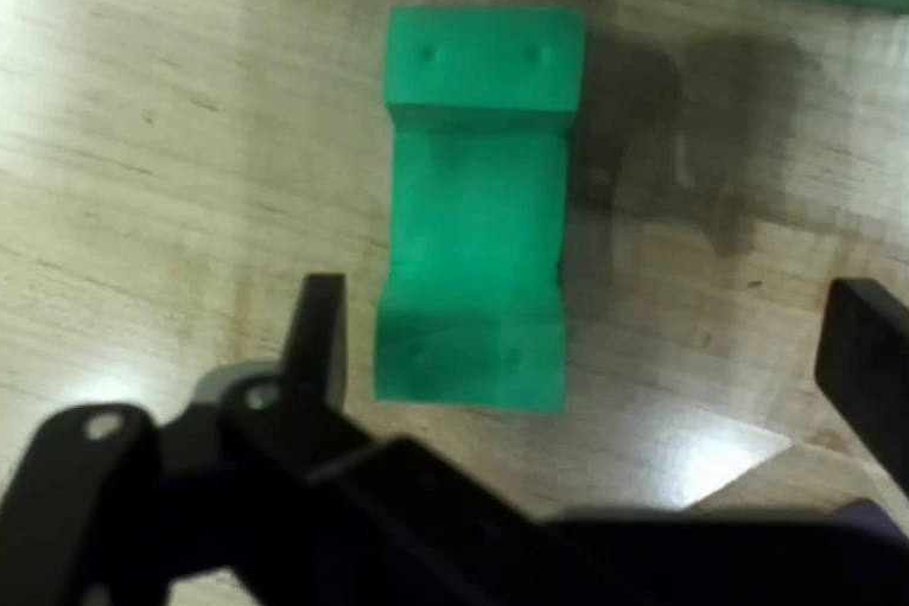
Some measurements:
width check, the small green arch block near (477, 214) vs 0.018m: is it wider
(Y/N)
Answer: Y
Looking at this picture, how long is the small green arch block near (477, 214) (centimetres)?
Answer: 7.6cm
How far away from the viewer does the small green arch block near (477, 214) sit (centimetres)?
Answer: 18.0cm
